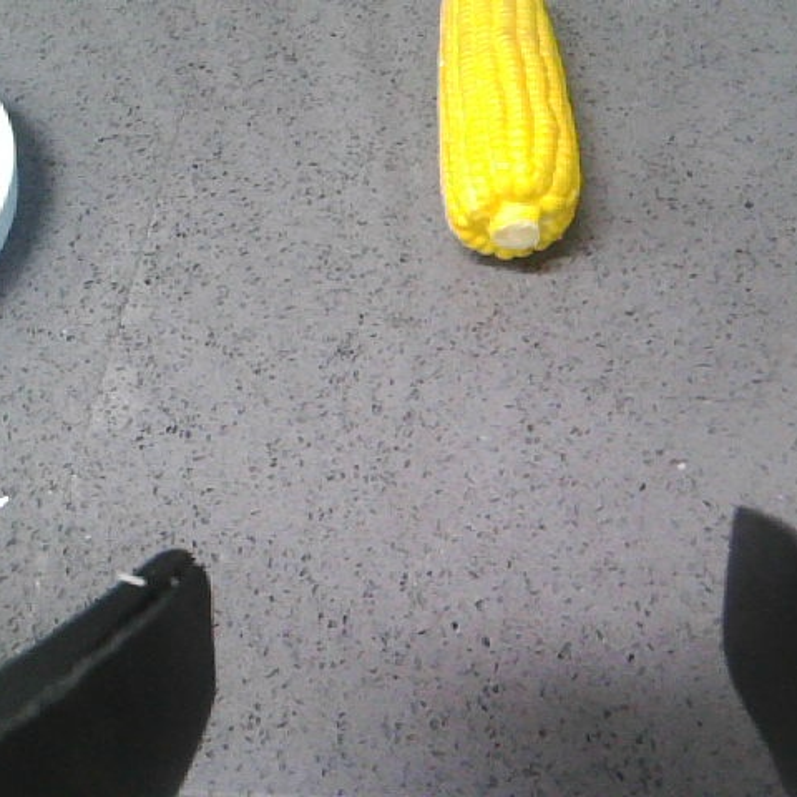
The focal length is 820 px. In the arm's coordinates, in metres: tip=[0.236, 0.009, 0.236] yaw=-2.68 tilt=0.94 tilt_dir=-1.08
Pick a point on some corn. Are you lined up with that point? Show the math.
Corn: at (508, 136)
Spot straight below the gripper: (502, 757)
Gap right in the picture ~ 0.012 m
Gap up in the picture ~ 0.190 m
Picture right, in the arm's axes = (cos(yaw), sin(yaw)) = (cos(-2.68), sin(-2.68)) = (-0.895, -0.445)
Picture up, in the arm's axes = (-sin(yaw), cos(yaw)) = (0.445, -0.895)
Move = gap right * picture right + gap up * picture up = 0.012 * (-0.895, -0.445) + 0.190 * (0.445, -0.895) = (0.074, -0.175) m
Goal = tip + move = (0.236, 0.009) + (0.074, -0.175) = (0.310, -0.166) m
Distance to move = sqrt(0.074**2 + (-0.175)**2) = 0.190 m
Lined up (within 0.02 m)? 0.190 >= 0.02, so no
